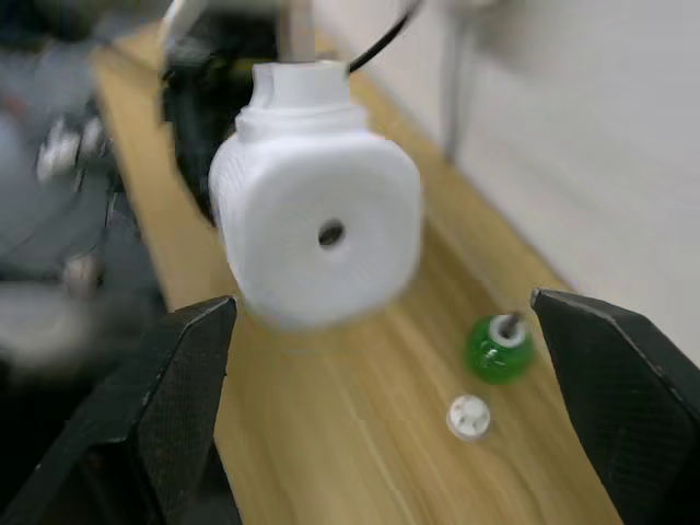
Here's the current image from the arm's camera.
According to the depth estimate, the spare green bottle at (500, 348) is 285 millimetres from the camera.
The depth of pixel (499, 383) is 304 millimetres.
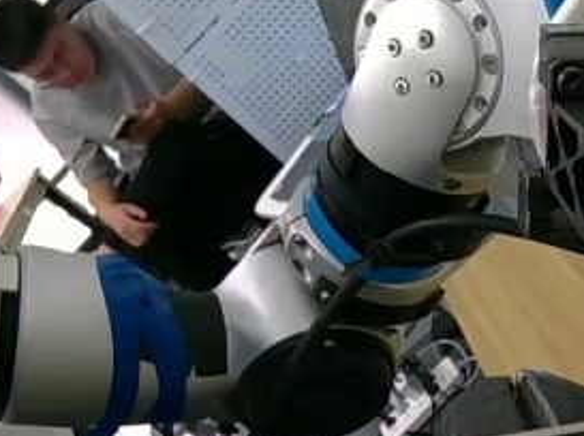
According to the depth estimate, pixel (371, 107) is 268 millimetres from the camera.
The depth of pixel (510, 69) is 242 millimetres.
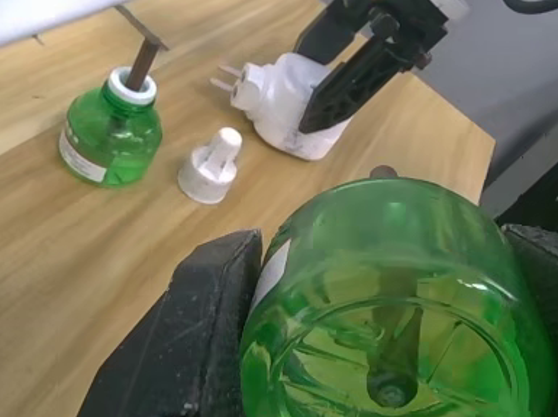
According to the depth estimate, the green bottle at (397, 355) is 77 millimetres from the camera.
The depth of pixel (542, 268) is 79 millimetres.
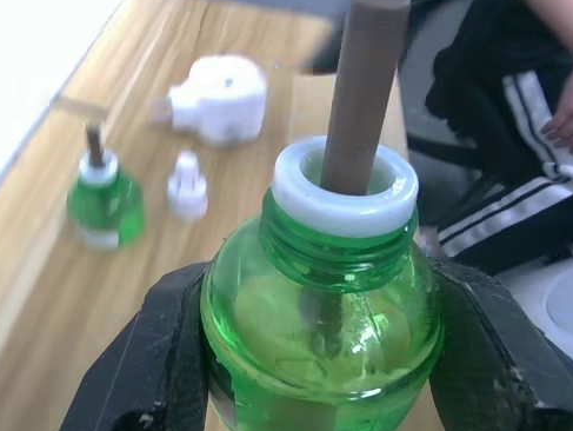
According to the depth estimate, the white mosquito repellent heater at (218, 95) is 337 millimetres from the camera.
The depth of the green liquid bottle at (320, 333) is 70 millimetres.
